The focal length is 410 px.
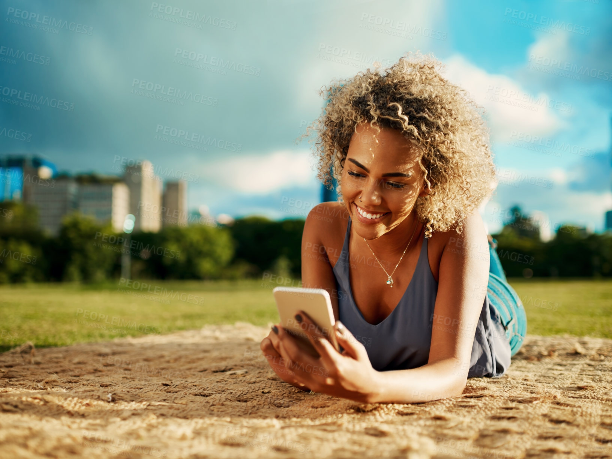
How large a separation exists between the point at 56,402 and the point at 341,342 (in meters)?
1.55

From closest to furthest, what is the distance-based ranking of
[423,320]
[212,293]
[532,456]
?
[532,456] < [423,320] < [212,293]

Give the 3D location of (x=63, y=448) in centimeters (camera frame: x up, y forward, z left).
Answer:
(-82, 154, 90)

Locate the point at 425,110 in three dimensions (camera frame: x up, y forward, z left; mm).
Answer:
(667, 2326, -674)

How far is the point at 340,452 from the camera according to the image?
1572mm

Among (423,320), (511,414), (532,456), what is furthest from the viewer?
(423,320)

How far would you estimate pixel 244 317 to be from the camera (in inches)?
305

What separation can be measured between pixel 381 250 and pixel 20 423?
2.11 metres

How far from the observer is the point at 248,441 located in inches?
66.9

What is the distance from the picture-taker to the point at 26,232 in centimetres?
4353

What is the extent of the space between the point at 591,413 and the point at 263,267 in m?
45.1

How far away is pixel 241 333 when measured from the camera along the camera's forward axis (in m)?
5.19

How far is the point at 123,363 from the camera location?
3561mm

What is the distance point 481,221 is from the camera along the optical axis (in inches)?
110

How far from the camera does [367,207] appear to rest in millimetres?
2262

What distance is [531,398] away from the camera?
2.33 metres

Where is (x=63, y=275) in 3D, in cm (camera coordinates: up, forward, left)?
(-405, 3678, 2152)

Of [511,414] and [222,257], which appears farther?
[222,257]

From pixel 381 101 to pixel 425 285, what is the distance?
113 centimetres

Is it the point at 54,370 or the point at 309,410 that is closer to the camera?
the point at 309,410

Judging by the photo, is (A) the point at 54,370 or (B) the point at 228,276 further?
(B) the point at 228,276

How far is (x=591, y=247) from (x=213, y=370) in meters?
28.3

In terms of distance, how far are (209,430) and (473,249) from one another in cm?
172
